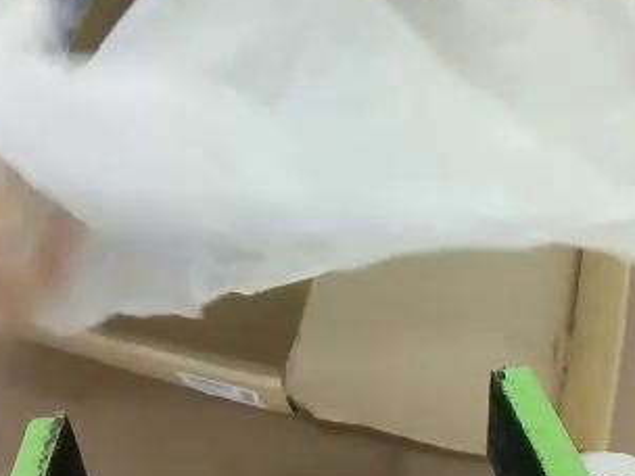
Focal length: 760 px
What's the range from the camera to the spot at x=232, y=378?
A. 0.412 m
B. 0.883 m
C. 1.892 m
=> A. 0.412 m
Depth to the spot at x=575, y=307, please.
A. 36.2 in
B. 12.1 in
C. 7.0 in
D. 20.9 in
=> D. 20.9 in
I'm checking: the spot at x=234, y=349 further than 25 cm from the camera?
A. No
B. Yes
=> B. Yes
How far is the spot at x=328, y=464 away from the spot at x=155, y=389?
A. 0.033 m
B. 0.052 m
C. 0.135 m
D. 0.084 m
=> C. 0.135 m
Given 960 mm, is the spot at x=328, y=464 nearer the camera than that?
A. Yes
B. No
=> A. Yes
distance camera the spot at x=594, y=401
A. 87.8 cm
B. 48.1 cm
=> B. 48.1 cm
